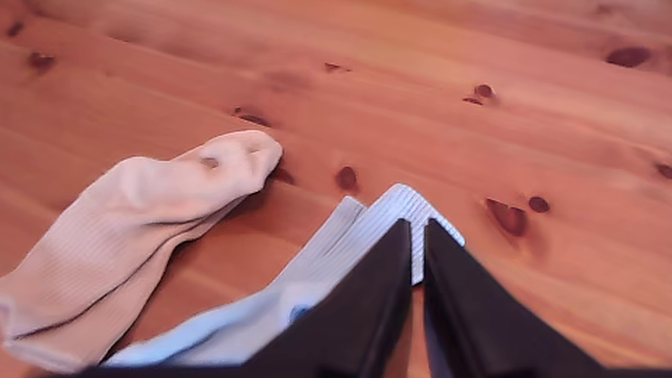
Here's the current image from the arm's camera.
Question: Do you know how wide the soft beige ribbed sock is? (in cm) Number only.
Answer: 8

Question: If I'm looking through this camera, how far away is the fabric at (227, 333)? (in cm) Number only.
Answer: 38

